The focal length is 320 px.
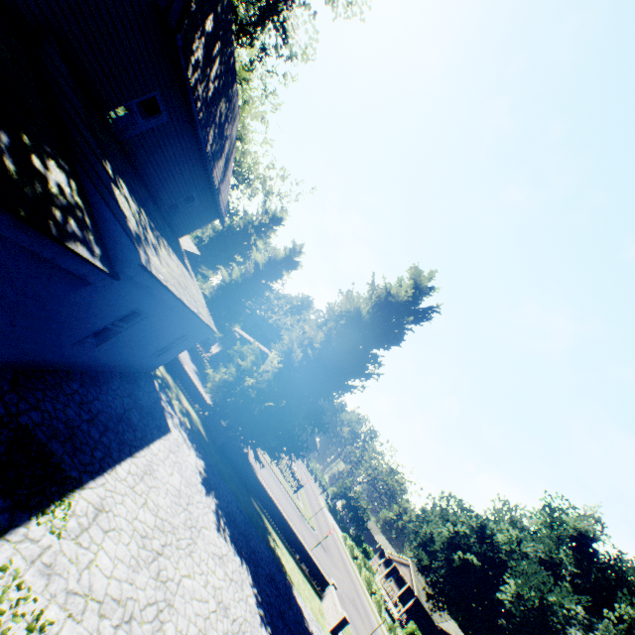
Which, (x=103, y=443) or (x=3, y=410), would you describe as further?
(x=103, y=443)

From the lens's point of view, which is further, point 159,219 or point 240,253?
point 240,253

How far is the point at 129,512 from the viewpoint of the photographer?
7.15 m

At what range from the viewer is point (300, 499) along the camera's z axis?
33.3 m

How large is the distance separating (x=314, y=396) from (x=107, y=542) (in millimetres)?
12007

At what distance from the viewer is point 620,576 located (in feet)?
91.3

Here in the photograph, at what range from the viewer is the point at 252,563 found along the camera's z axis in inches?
462

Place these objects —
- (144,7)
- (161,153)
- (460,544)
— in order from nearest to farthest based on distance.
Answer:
(144,7), (161,153), (460,544)

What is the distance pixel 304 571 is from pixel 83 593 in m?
15.8

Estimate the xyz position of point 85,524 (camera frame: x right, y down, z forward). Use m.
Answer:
(-4.25, 3.79, 5.82)

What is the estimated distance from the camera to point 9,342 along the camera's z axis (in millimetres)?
5684

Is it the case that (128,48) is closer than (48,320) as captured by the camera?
No

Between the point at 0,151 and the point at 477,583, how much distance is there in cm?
4060

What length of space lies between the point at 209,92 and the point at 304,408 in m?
14.0

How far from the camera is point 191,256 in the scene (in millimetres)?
50906

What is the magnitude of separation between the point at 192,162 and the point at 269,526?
17745 mm

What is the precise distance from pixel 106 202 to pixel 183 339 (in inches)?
325

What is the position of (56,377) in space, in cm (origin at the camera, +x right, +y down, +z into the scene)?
(-642, 147, 780)

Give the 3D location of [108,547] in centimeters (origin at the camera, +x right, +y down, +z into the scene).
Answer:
(-393, 432, 598)

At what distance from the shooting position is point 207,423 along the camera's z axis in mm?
17969

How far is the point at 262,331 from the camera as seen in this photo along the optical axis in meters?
48.4

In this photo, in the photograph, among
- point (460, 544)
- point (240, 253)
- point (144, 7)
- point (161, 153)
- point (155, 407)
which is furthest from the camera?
point (240, 253)

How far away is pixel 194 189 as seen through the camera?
13453mm
